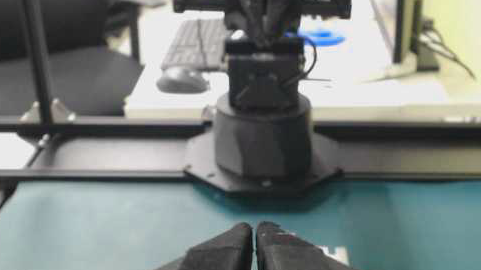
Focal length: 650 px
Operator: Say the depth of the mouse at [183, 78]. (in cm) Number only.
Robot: 103.8
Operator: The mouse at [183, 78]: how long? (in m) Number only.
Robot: 0.075
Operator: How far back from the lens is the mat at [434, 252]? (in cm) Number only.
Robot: 59.6
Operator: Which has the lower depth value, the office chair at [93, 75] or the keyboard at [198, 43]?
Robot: keyboard
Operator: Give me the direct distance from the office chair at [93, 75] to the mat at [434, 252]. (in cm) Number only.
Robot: 137.1
